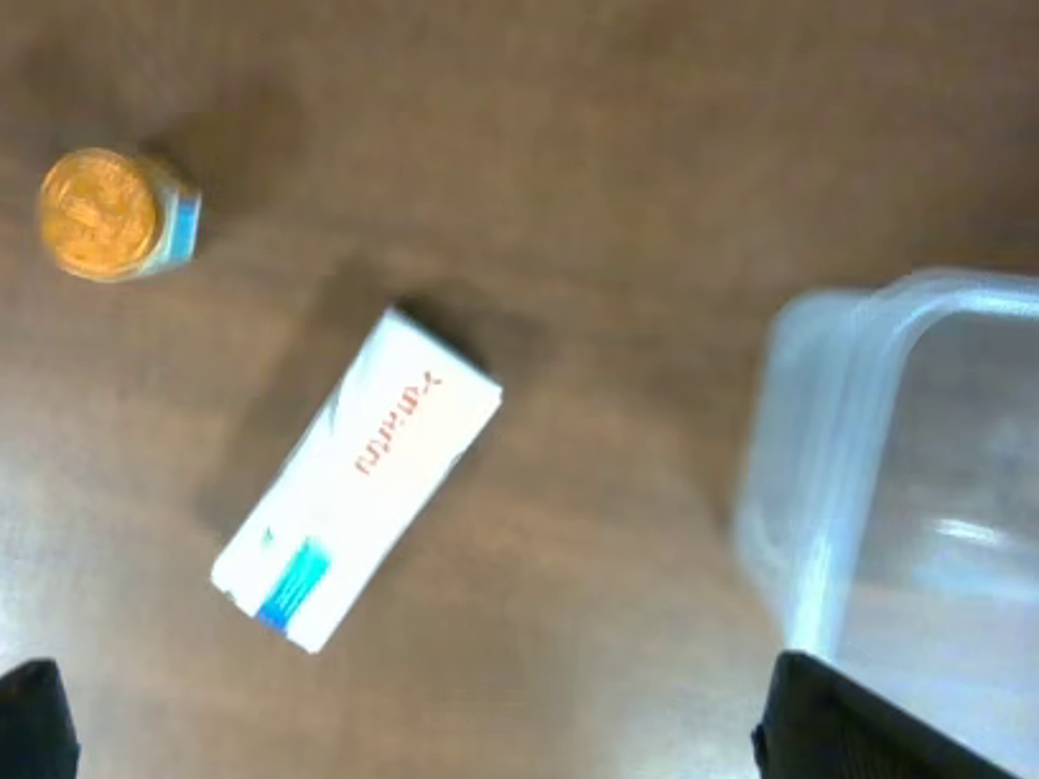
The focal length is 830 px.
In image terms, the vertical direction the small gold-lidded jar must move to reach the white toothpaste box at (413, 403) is down.
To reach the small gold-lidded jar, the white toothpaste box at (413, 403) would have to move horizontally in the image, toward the left.
